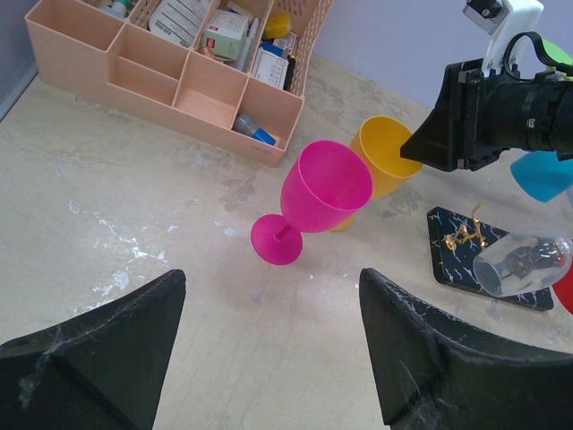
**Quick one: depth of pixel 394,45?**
0.682 meters

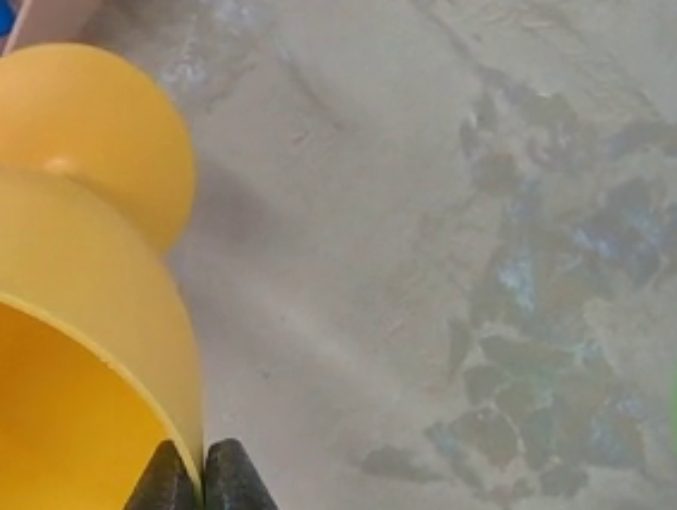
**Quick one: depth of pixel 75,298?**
0.117 meters

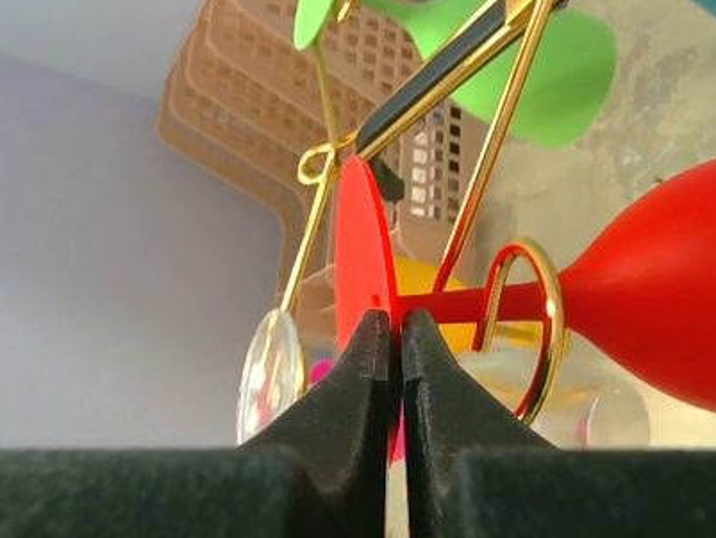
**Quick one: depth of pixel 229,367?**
0.942 meters

